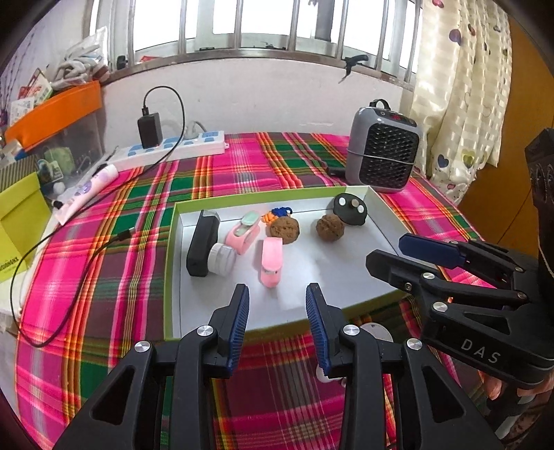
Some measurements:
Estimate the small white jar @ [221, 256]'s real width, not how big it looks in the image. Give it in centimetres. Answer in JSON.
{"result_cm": 2.4}
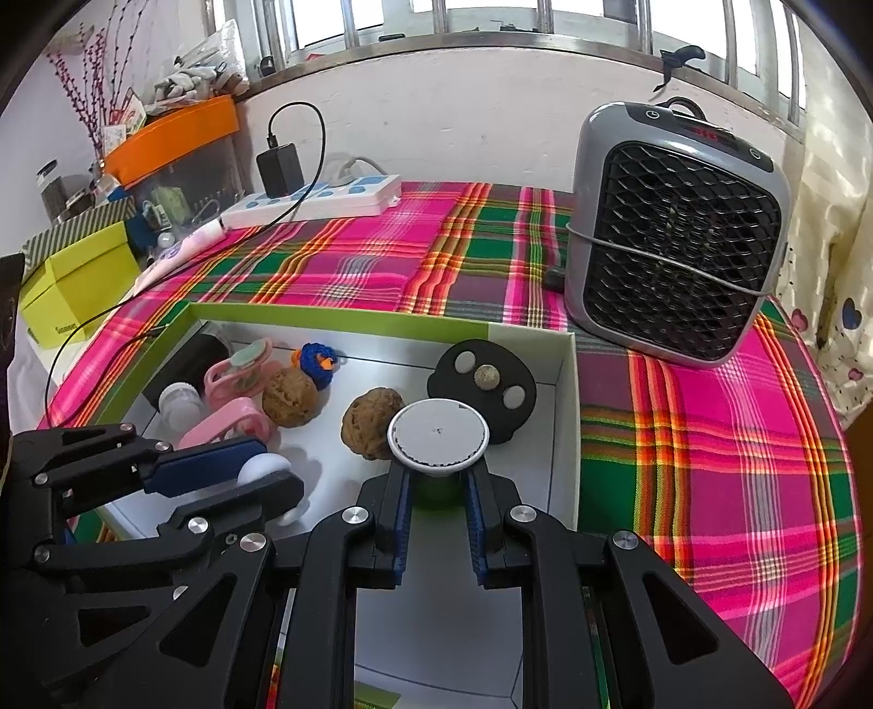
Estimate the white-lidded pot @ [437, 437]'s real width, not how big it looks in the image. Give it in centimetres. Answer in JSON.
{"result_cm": 3.3}
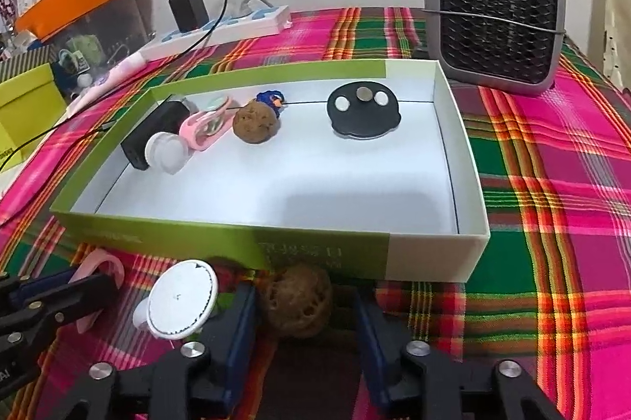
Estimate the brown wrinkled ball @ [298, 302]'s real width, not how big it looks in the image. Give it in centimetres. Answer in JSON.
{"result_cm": 2.6}
